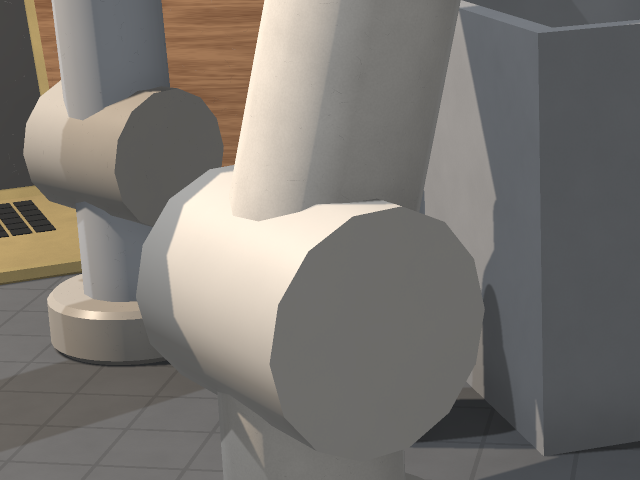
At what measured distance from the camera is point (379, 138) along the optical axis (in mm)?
602

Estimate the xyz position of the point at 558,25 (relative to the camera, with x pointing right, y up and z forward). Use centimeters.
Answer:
(17.5, 15.8, 114.9)

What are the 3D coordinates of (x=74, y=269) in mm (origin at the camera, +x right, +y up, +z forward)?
(-185, -22, 1177)

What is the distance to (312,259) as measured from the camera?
0.575 meters

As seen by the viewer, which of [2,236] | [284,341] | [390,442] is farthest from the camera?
[2,236]

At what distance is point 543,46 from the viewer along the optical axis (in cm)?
75.5

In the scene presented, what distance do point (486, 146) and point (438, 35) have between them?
0.773ft

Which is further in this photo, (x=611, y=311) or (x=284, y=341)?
(x=611, y=311)

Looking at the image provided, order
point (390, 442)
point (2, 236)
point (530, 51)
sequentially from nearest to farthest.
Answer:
point (390, 442)
point (530, 51)
point (2, 236)

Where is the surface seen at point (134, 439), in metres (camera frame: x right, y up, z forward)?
(-0.102, -0.110, 0.861)

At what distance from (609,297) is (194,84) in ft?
2.638

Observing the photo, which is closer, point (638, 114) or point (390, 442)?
point (390, 442)

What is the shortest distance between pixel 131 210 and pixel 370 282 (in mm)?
381

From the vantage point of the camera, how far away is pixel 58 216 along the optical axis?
130.4 cm

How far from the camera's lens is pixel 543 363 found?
798 mm

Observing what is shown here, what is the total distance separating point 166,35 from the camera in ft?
5.006

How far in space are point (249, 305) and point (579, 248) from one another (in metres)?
0.255

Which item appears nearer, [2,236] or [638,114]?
[638,114]

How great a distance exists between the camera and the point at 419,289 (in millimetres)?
606

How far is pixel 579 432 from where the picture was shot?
2.668 ft

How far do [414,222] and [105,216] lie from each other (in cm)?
41.3

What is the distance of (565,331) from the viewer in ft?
2.613

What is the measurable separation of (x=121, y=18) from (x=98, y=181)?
0.326 feet
